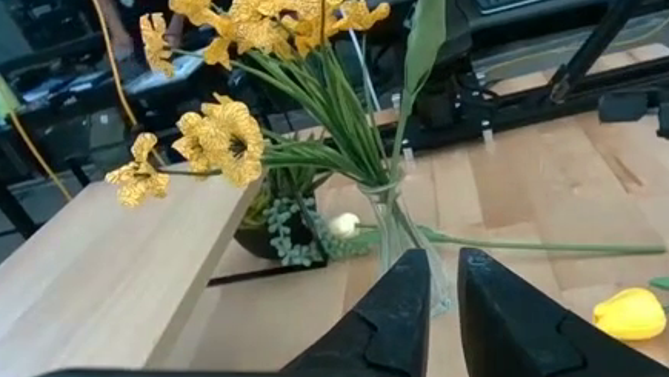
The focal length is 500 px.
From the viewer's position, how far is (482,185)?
552mm

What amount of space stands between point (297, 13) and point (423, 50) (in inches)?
3.07

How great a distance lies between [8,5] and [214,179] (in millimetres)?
3549

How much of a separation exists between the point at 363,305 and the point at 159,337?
21.8 centimetres

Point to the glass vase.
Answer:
(396,237)

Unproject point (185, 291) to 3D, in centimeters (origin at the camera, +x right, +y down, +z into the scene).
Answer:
(-8.4, 5.9, 29.3)

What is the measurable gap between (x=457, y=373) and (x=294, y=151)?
19.8 cm

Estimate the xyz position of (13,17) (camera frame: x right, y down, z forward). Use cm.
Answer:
(-196.6, -105.2, 324.3)

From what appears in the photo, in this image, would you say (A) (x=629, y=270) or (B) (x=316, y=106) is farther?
(A) (x=629, y=270)

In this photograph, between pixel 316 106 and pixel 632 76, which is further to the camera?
pixel 632 76

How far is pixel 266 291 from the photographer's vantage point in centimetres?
51.6

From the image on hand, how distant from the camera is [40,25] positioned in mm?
3249

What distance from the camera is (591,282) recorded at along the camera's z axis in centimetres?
38.3

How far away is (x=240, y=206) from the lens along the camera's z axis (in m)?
0.373

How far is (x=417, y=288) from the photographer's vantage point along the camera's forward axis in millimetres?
82

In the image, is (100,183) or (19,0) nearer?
(100,183)

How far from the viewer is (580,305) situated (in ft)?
1.206

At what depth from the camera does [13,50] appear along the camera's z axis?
130.39 inches
